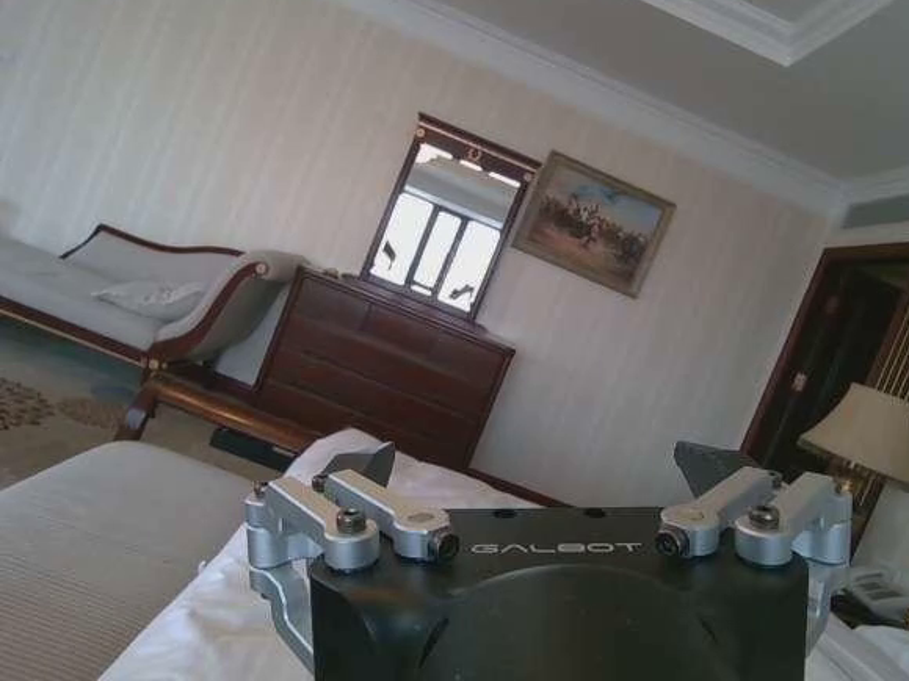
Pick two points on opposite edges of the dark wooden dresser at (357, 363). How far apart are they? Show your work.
Physical size: about 114.0 cm
Opposite edges: (276, 332), (488, 415)
Apparent size = sqrt((488 - 276)^2 + (415 - 332)^2) = 228 px
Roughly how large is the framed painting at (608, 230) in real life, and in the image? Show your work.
Physical size: about 81.1 cm
Opposite edges: (531, 197), (656, 252)
Apparent size = sqrt((656 - 531)^2 + (252 - 197)^2) = 137 px
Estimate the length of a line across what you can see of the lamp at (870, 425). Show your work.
Physical size: about 30.1 cm
Opposite edges: (855, 463), (883, 393)
Apparent size = sqrt((883 - 855)^2 + (463 - 393)^2) = 75 px
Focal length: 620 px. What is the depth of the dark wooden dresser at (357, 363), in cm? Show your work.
Depth = focal length * physical size / apparent size = 620 * 114.0 / 228 = 310.0 cm
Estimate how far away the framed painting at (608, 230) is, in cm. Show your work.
Depth = focal length * physical size / apparent size = 620 * 81.1 / 137 = 367.0 cm
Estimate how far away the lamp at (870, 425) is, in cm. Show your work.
Depth = focal length * physical size / apparent size = 620 * 30.1 / 75 = 248.8 cm
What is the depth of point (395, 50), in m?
3.49
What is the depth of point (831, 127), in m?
3.08
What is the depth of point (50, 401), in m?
2.54
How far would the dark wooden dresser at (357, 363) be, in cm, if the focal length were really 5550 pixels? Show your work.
Depth = focal length * physical size / apparent size = 5550 * 114.0 / 228 = 2775.0 cm
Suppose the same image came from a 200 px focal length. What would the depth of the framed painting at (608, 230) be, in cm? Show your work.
Depth = focal length * physical size / apparent size = 200 * 81.1 / 137 = 118.4 cm
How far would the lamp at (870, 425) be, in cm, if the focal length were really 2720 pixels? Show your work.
Depth = focal length * physical size / apparent size = 2720 * 30.1 / 75 = 1091.6 cm
